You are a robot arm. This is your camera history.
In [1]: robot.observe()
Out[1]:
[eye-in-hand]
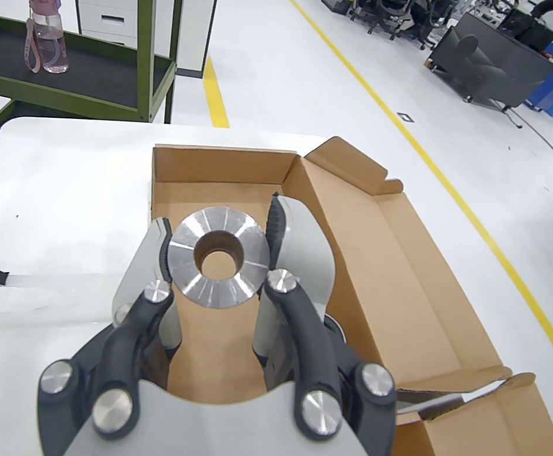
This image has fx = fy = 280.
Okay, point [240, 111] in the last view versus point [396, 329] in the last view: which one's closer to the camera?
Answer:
point [396, 329] in the last view
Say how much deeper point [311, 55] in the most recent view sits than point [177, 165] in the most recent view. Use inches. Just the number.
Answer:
84.1
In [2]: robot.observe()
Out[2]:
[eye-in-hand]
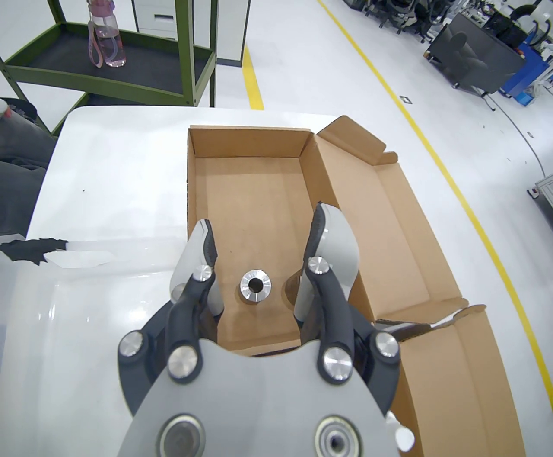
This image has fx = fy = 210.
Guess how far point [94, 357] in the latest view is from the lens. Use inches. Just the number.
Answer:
9.1
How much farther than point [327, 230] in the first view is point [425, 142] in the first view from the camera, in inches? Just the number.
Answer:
71.3
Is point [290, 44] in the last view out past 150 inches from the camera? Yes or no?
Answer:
no
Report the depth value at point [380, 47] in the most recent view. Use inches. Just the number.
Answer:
98.5
